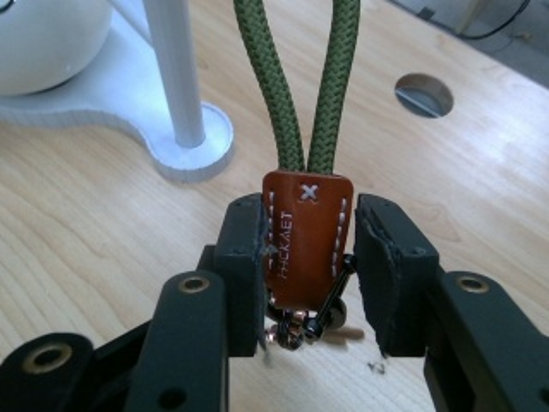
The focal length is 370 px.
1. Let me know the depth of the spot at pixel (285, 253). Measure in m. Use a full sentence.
The camera is separated from the spot at pixel (285, 253) by 0.096 m.
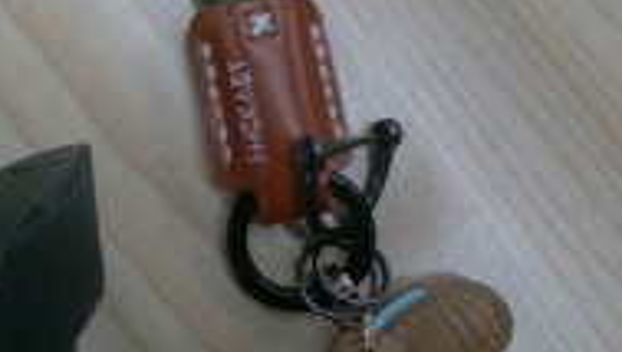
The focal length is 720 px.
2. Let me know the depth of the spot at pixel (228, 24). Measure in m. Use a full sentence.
The camera is separated from the spot at pixel (228, 24) by 0.123 m.
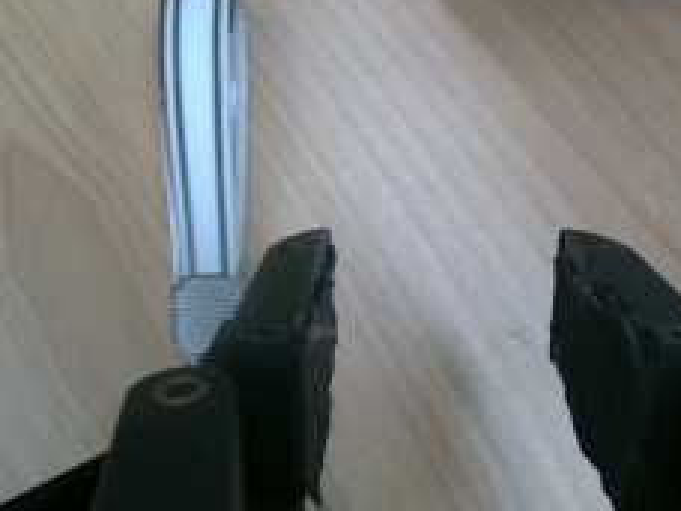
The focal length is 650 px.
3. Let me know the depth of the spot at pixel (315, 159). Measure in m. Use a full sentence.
The camera is separated from the spot at pixel (315, 159) by 0.161 m.
